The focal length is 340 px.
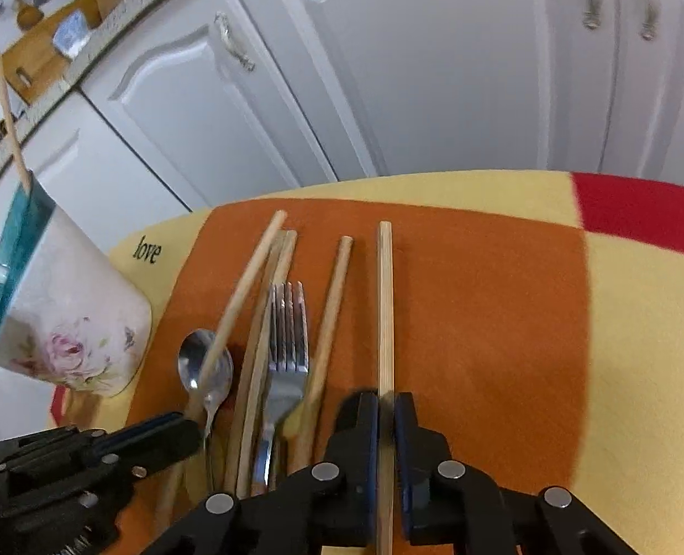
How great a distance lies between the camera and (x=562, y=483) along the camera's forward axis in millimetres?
88

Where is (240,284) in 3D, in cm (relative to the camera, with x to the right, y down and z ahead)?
(-5.7, 0.3, 18.5)

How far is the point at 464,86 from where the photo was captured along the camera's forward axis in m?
0.37

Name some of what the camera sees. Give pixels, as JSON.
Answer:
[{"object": "holder", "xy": [66, 329]}]

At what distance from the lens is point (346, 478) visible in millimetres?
72

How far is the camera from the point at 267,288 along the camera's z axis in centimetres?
18.4

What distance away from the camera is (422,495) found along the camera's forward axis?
0.215 ft

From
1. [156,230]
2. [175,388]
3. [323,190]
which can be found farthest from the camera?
[156,230]

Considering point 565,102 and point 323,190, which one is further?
point 565,102

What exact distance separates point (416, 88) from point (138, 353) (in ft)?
1.42

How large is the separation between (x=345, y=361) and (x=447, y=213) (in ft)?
0.31

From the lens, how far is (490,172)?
178 mm

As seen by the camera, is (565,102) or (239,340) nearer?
(239,340)

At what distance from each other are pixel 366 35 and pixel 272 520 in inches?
18.25

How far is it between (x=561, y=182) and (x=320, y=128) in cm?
43.1

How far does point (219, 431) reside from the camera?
157 mm

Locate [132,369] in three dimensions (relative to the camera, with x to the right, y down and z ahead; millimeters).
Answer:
(-153, 60, 206)

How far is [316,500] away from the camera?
6.6 cm
